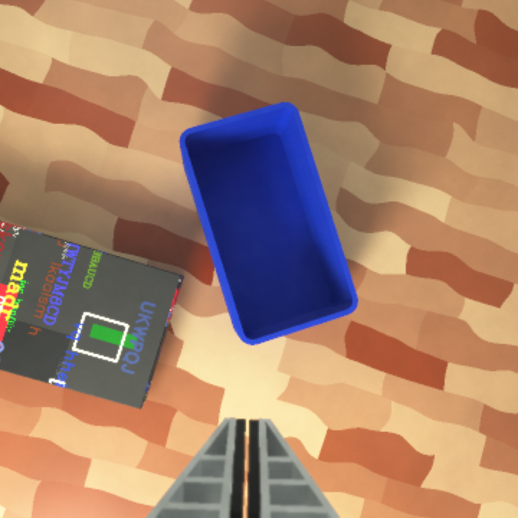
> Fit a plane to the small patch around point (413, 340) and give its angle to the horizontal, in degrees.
0
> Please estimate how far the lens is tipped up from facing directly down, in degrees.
7
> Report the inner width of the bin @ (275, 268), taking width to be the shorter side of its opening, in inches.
2.9
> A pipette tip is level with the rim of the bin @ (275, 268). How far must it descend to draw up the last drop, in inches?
2.3
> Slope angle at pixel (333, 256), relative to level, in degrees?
89
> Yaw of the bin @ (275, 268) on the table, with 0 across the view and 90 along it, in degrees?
73
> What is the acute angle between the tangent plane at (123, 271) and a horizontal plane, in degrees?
0
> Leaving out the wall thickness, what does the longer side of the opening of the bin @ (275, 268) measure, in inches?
5.5
